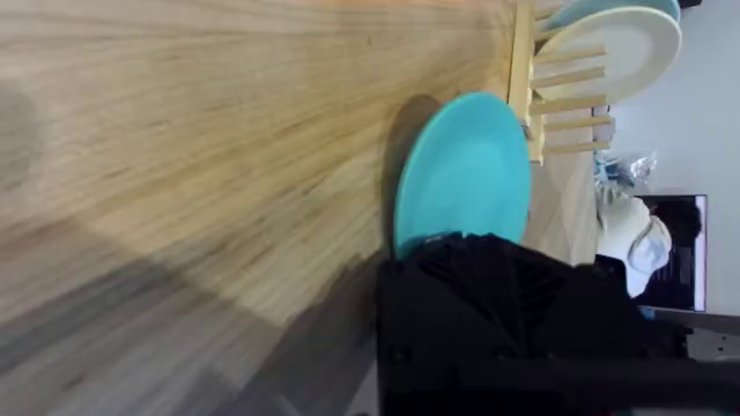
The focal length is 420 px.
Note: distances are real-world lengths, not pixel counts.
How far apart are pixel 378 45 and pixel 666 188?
2647mm

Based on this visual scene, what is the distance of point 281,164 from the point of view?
0.128 metres

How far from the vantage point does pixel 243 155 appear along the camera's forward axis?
115 mm

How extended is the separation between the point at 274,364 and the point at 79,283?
6.0cm

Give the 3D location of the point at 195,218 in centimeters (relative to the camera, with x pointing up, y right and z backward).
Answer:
(-0.2, -4.2, -10.3)

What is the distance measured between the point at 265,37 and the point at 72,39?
5.3 centimetres

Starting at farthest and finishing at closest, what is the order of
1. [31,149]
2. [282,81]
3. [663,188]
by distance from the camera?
[663,188]
[282,81]
[31,149]

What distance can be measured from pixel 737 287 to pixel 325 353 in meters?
2.817

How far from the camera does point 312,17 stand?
0.141 m

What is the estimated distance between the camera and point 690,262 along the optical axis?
2.029 metres

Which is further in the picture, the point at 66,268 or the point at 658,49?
the point at 658,49

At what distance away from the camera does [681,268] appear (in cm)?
202.8

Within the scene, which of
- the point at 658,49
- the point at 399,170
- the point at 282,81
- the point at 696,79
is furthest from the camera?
the point at 696,79

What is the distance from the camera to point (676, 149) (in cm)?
221.4

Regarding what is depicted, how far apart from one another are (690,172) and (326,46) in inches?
105.64

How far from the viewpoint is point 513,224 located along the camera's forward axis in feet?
0.722

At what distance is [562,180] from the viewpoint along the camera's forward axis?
0.603 m

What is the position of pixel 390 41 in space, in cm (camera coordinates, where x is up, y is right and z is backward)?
(7.5, 1.0, -18.5)

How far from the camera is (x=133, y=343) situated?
90mm

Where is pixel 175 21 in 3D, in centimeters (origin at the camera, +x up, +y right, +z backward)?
(4.5, -4.5, -9.9)

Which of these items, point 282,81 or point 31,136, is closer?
point 31,136

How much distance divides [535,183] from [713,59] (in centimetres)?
234.4

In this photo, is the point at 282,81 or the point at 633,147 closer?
the point at 282,81
